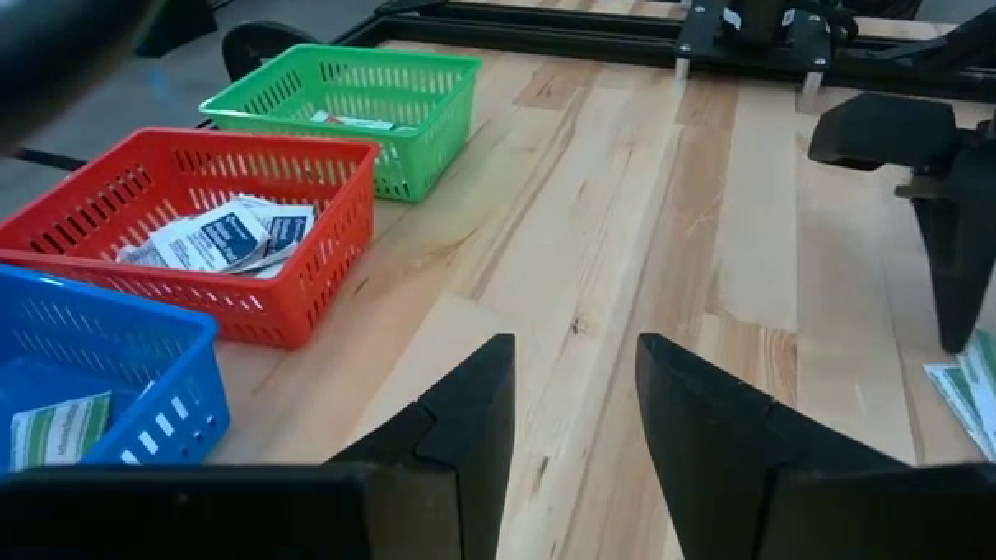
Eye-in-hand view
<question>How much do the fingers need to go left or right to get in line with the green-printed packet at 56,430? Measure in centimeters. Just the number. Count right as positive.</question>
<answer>-20.7</answer>
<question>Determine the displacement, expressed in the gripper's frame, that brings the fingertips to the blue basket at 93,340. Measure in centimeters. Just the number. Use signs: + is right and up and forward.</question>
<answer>[-20.1, -5.2, 10.8]</answer>
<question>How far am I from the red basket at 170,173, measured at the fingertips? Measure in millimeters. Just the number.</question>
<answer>321</answer>
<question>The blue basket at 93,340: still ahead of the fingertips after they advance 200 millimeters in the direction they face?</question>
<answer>No</answer>
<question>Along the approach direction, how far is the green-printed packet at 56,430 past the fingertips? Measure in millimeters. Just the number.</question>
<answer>86</answer>
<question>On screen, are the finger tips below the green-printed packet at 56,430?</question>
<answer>No</answer>
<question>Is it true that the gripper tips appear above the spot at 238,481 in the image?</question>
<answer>Yes</answer>
